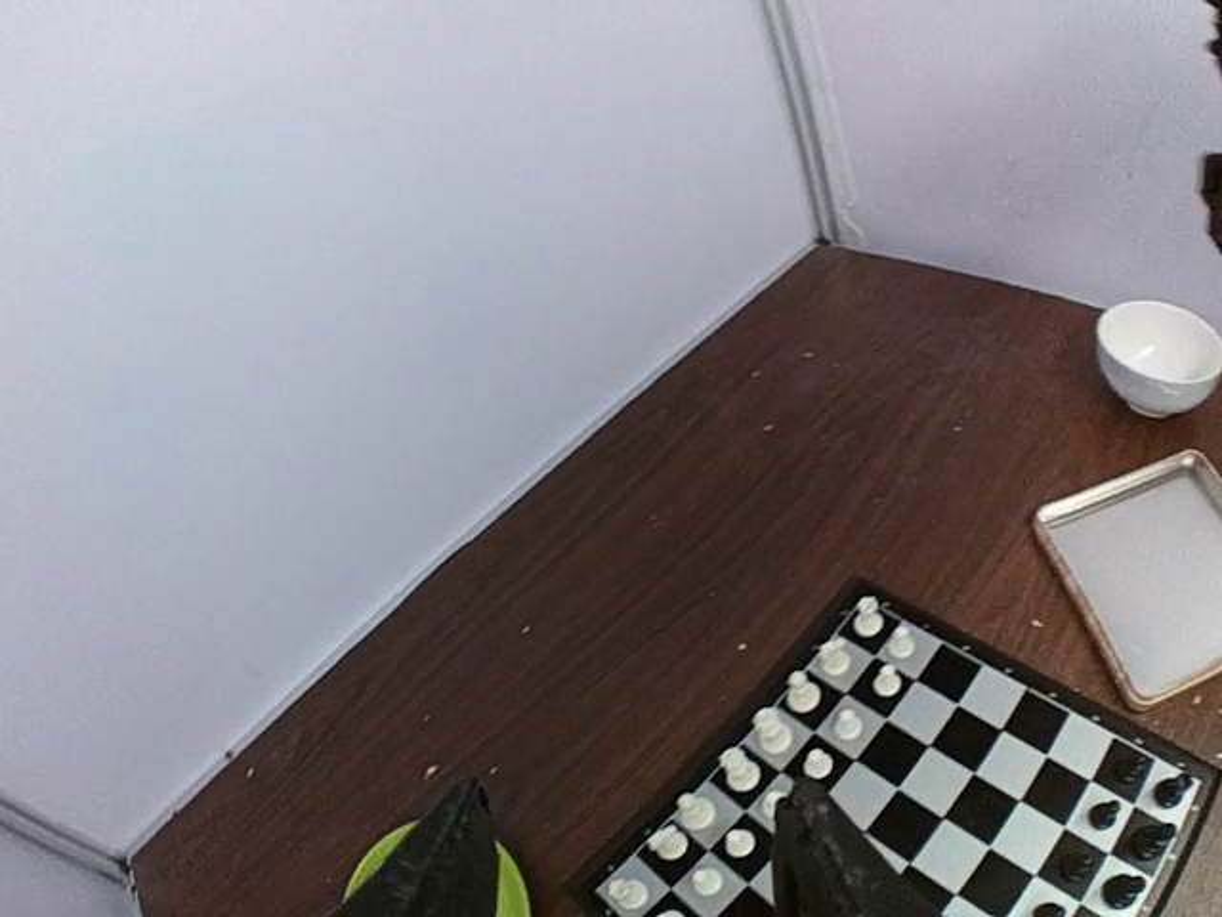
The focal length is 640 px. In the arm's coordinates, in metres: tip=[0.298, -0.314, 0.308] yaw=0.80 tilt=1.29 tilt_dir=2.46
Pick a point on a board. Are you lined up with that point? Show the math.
Board: pixel (974, 774)
Spot straight below the gripper: below the picture
Error right in the picture: about 0.111 m
Error up in the picture: about 0.083 m
Picture right, in the arm's axes = (cos(yaw), sin(yaw)) = (cos(0.80), sin(0.80)) = (0.697, 0.717)
Picture up, in the arm's axes = (-sin(yaw), cos(yaw)) = (-0.717, 0.697)
Move = error right * picture right + error up * picture up = 0.111 * (0.697, 0.717) + 0.083 * (-0.717, 0.697) = (0.018, 0.137) m
Target = tip + move = (0.298, -0.314) + (0.018, 0.137) = (0.316, -0.177) m
Length of the move = sqrt(0.018^2 + 0.137^2) = 0.138 m
Lined up (within 0.02 m)? 0.138 >= 0.02, so no
